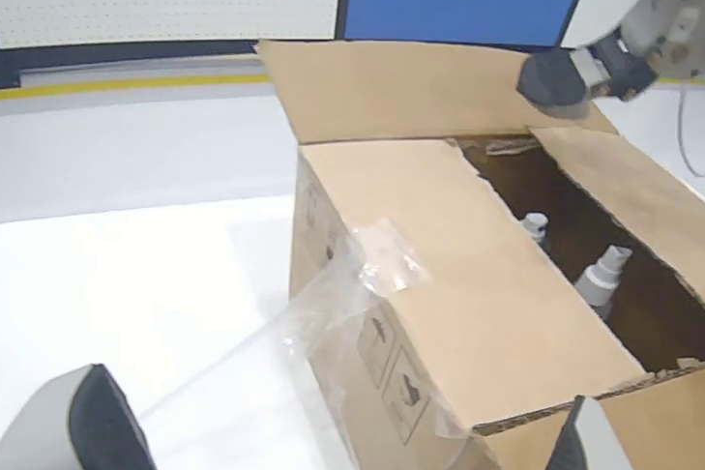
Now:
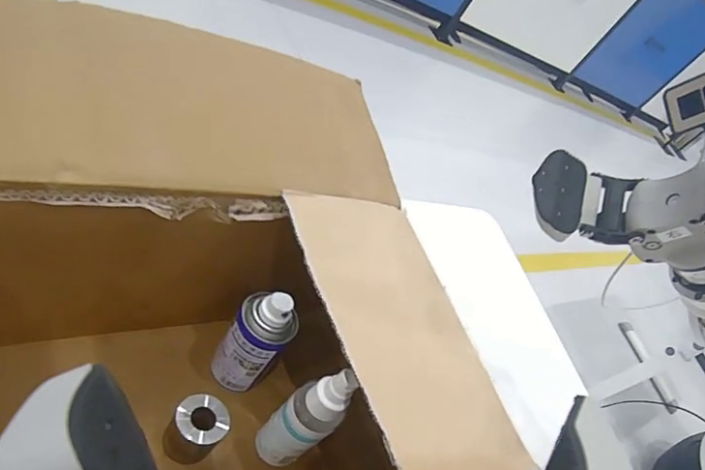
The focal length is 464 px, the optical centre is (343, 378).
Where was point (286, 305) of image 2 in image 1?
[541, 221]
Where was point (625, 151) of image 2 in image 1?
out of view
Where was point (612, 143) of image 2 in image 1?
out of view
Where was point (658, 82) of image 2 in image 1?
out of view
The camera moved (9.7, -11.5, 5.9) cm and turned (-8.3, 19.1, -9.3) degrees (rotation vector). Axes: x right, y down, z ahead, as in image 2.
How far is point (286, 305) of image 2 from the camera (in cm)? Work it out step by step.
In image 1: (541, 221)
Lens distortion: small
Corrected for the turn = (541, 221) rotated by (8.3, -19.1, 9.3) degrees = (408, 181)
Shift in y = 181 - 305 = -124 px
Pixels from centre = 181 - 378 = -197 px
Depth = (focal length × move down - pixels from centre × move ahead) / shift = (464 × (-11.5) - (-197) × 5.9) / (-124) = (-5336 - (-1162.3)) / (-124) = -4173.7 / (-124) = 33.7 cm
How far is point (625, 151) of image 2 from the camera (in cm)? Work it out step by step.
In image 1: out of view, so can't triangulate
Depth by eye ≈ 352.6 cm
